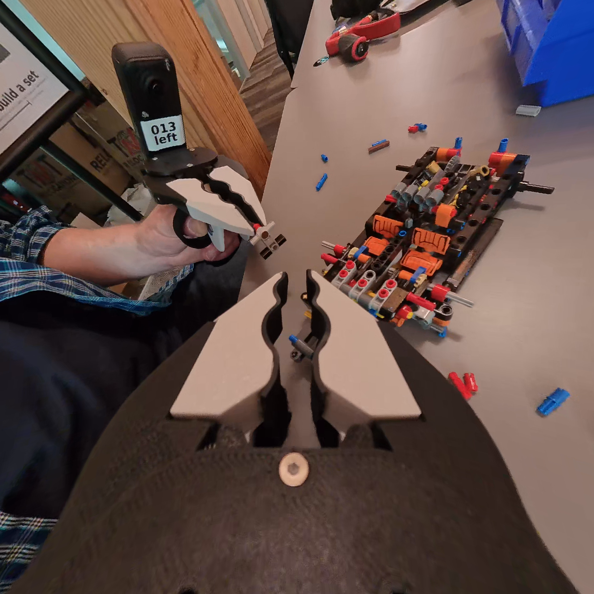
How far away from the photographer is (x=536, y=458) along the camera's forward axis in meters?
0.123

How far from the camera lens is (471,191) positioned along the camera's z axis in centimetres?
17.6

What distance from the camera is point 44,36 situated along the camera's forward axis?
45.8cm

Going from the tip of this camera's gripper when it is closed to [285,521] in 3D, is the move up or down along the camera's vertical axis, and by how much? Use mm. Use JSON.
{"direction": "down", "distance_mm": 53}

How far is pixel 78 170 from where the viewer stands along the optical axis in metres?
0.528

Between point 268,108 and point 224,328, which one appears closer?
point 224,328

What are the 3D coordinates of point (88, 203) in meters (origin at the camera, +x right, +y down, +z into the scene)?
(-2.001, -0.893, 2.386)

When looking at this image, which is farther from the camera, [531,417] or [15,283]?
[15,283]

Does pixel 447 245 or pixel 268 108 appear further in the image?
pixel 268 108

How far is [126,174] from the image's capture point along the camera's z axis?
2.546 meters

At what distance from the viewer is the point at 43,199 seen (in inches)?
89.28

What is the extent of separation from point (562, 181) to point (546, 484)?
0.204 meters

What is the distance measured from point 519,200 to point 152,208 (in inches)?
89.13

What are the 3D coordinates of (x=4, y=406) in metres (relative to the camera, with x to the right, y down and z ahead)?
(-0.233, 0.087, 0.199)

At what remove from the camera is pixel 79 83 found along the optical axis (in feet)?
1.535

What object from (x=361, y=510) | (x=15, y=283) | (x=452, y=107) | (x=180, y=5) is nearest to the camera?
(x=361, y=510)

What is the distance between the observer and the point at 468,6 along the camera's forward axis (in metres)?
0.374

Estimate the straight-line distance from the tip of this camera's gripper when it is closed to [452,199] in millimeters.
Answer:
126

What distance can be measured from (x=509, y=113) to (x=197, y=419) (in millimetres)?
355

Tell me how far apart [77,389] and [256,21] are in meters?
5.708

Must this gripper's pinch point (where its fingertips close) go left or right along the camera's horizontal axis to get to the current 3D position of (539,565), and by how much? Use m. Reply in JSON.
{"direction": "right", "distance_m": 0.040}

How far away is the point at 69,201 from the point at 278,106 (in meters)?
2.195

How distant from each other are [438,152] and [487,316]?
150mm

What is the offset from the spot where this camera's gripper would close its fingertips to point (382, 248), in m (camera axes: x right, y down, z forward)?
(0.065, -0.023, 0.040)

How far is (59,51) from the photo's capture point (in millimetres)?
466

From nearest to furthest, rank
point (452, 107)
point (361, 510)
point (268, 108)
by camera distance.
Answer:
point (361, 510) → point (452, 107) → point (268, 108)

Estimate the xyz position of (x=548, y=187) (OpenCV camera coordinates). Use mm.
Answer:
(176, -77, 175)
